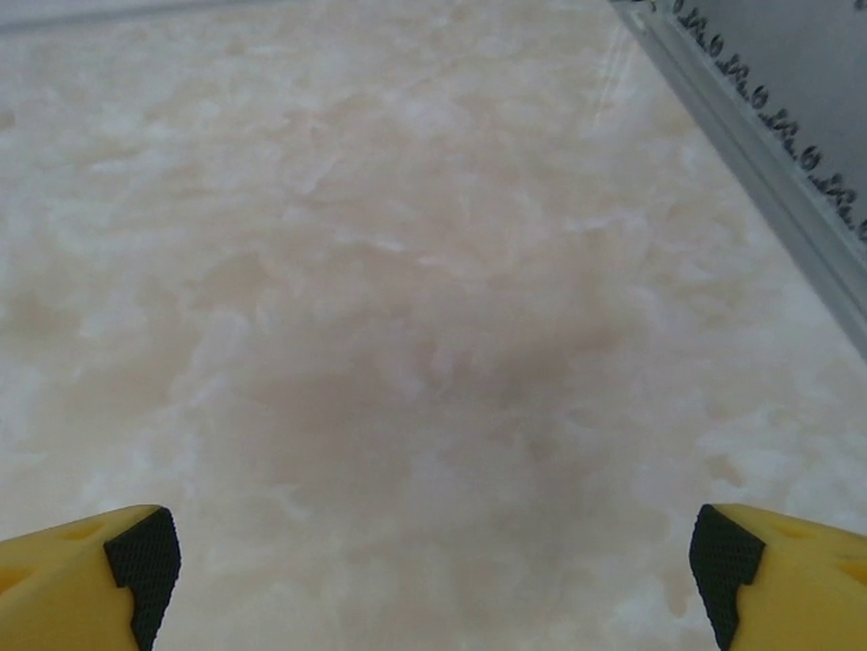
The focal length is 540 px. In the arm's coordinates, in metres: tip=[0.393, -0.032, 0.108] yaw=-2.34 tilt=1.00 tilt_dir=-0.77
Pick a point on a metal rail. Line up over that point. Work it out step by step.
Metal rail: pixel (752, 141)
Where the gripper would land: (439, 591)
Gap right in the image ≈ 0.193 m
Gap up in the image ≈ 0.244 m
Image right, in the arm's axes = (cos(yaw), sin(yaw)) = (cos(-2.34), sin(-2.34)) = (-0.696, -0.718)
Image up, in the arm's axes = (-sin(yaw), cos(yaw)) = (0.718, -0.696)
Move = gap right · image right + gap up · image up = 0.193 · (-0.696, -0.718) + 0.244 · (0.718, -0.696) = (0.041, -0.308) m
Goal = tip + move = (0.393, -0.032) + (0.041, -0.308) = (0.434, -0.340) m
Length of the move = √(0.041² + (-0.308)²) = 0.311 m
Lined up to begin with (within 0.02 m)? 0.311 ≥ 0.02, so no
